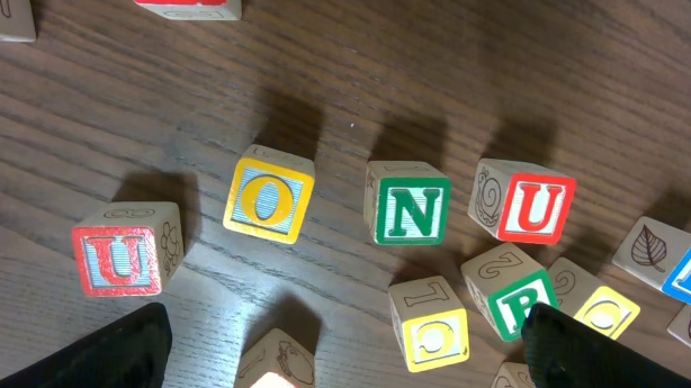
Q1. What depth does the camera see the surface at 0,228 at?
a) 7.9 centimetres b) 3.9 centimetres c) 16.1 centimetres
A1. c) 16.1 centimetres

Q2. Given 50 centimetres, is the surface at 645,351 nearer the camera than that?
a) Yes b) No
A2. a) Yes

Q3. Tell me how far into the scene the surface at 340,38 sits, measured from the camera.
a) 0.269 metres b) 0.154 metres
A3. b) 0.154 metres

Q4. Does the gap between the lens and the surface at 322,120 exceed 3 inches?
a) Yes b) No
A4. a) Yes

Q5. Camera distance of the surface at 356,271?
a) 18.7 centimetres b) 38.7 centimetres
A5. a) 18.7 centimetres

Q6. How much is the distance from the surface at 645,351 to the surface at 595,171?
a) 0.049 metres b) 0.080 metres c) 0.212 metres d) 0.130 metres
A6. d) 0.130 metres

